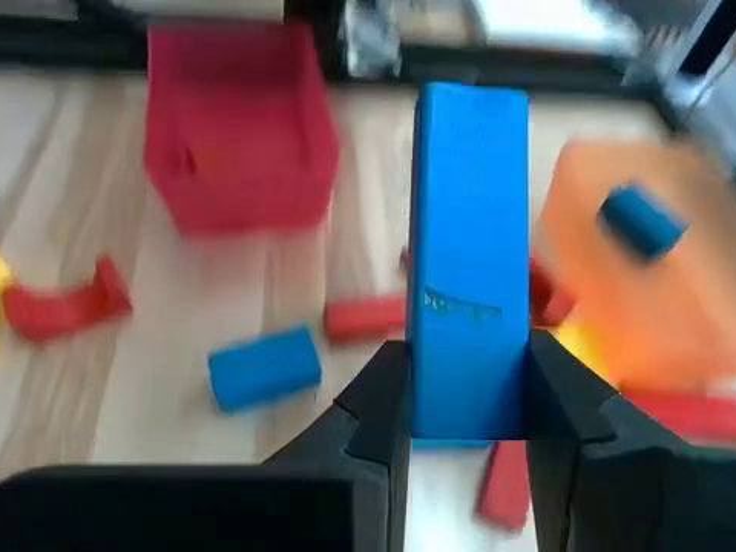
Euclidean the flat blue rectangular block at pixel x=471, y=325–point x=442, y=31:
56.8 centimetres
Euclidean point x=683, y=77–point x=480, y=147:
252.7 centimetres
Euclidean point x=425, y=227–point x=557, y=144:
43.3 centimetres
